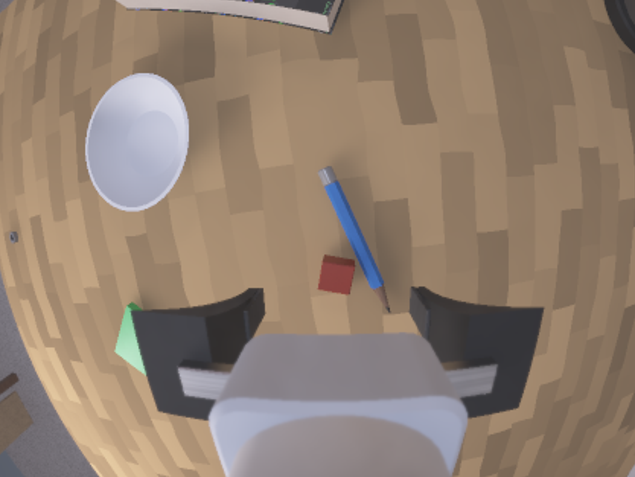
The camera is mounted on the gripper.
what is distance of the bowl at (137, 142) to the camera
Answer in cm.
23.0 centimeters
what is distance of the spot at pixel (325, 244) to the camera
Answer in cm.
23.6 centimeters
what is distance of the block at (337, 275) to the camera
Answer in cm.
22.0 centimeters
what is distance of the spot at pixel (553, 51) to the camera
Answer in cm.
18.3 centimeters
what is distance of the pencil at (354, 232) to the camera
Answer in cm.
22.2 centimeters
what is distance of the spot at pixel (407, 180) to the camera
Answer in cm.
22.0 centimeters
